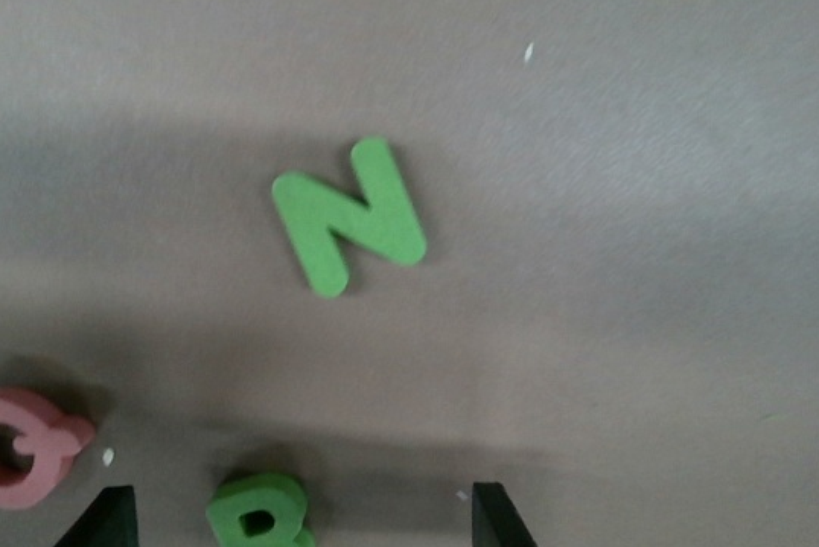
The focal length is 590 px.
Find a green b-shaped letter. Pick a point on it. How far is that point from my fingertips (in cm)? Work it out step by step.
Where the fingertips would meet: pixel (304, 495), depth ≈ 16.4 cm
Green b-shaped letter: pixel (256, 514), depth ≈ 15.9 cm
Forward = object depth - fingertip depth = 15.9 - 16.4 = -0.5 cm
Right of the fingertips ≈ -1.3 cm
Down from the fingertips ≈ 0.3 cm
Distance = √(forward² + right² + down²) = √((-0.5)² + (-1.3)² + 0.3²) = 1.4 cm
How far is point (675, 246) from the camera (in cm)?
14.2
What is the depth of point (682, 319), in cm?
14.5
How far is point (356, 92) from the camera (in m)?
0.142
